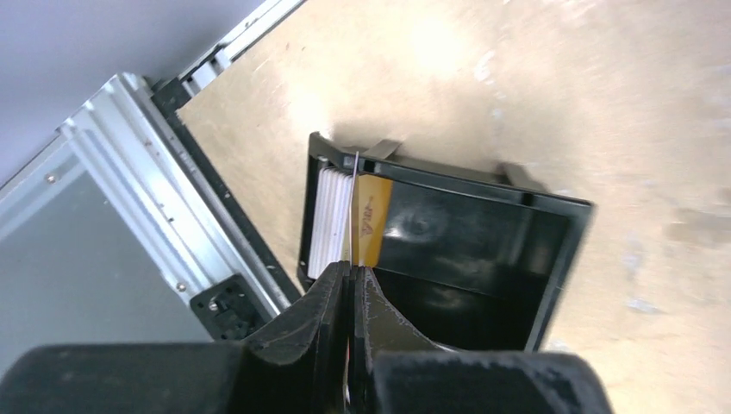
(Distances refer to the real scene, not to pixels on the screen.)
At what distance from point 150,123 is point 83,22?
10.9 cm

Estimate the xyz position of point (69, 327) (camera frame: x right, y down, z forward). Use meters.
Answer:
(-0.352, 0.136, 0.427)

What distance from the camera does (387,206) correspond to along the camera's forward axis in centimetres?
29.5

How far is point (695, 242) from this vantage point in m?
0.260

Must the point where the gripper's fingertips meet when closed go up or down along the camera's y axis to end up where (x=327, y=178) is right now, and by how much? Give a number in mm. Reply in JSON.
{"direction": "up", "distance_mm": 45}

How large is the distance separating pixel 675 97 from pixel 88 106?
0.463 meters

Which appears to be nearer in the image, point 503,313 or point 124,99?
point 503,313

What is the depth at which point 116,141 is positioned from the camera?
1.106 feet

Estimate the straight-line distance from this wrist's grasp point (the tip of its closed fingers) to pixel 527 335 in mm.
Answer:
139

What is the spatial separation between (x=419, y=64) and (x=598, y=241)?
187 mm

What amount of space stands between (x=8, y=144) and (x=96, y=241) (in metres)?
0.112

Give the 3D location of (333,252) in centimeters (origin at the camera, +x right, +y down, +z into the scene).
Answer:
(-2.6, 2.8, 25.1)

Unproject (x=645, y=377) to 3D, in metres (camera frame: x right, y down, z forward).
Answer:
(0.224, 0.136, 0.299)

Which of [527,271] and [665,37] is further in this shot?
[527,271]

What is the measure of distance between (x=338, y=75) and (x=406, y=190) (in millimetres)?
102

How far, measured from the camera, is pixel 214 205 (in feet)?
1.124

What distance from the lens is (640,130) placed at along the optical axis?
0.811ft

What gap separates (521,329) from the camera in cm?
24.0

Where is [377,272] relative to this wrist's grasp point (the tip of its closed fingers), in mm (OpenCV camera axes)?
(14, 29, 170)

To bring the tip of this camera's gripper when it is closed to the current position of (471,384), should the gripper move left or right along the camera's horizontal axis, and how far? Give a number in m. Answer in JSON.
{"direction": "right", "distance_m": 0.016}

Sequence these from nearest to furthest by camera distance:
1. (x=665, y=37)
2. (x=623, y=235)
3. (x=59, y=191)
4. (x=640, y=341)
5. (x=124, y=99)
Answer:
(x=665, y=37), (x=623, y=235), (x=640, y=341), (x=124, y=99), (x=59, y=191)

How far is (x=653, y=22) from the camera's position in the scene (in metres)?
0.228

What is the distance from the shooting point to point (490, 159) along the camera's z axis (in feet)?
0.900

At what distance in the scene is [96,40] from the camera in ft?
0.825

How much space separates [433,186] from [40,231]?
0.428 meters

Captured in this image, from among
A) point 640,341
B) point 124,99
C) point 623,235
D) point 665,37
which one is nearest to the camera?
point 665,37
